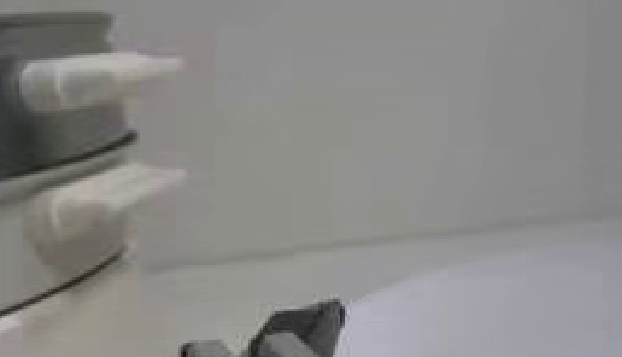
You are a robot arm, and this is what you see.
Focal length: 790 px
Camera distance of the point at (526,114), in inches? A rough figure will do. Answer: Roughly 26 inches.
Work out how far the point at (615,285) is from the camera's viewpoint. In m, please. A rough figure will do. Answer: 0.48 metres.
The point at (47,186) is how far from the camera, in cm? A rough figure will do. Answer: Roughly 40 centimetres from the viewpoint.
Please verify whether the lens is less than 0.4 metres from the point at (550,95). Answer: Nope
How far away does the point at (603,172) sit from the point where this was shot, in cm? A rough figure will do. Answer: About 66 centimetres from the camera.
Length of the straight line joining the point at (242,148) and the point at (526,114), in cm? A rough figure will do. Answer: They're about 26 centimetres apart.
